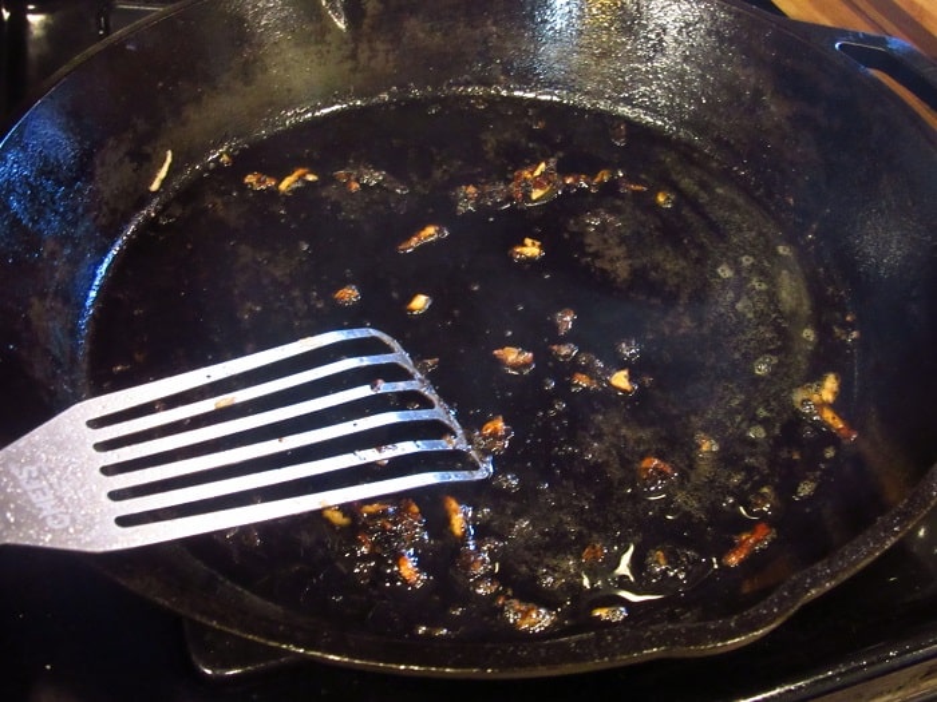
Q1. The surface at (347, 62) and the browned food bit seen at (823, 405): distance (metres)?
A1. 0.183

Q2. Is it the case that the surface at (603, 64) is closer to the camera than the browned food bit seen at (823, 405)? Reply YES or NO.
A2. NO.

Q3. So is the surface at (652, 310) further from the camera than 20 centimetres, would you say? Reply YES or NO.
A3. YES.

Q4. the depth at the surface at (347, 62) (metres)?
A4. 0.423

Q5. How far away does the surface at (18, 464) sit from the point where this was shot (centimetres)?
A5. 28.9

